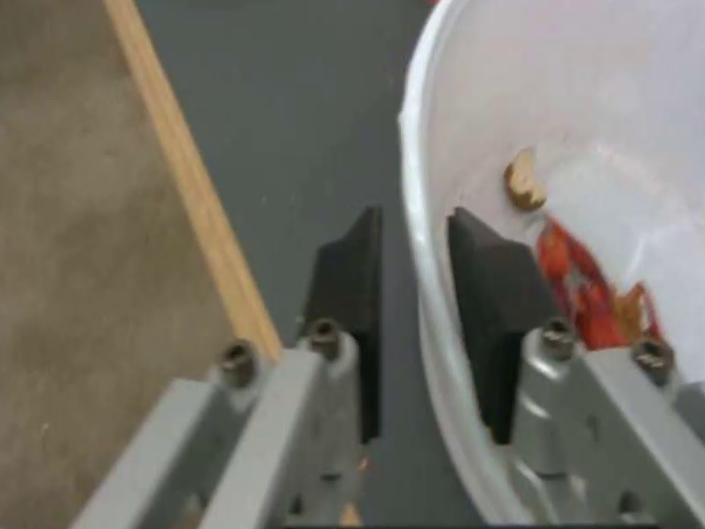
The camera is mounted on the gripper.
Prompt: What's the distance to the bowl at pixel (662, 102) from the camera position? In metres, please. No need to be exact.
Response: 0.21

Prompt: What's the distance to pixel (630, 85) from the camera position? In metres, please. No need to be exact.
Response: 0.21

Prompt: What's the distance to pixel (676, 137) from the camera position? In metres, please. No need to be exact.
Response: 0.21

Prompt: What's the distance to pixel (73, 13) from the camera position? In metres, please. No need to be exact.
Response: 1.35

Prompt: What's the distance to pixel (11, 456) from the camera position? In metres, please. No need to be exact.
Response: 0.91

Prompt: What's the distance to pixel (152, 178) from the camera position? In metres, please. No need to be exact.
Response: 1.17

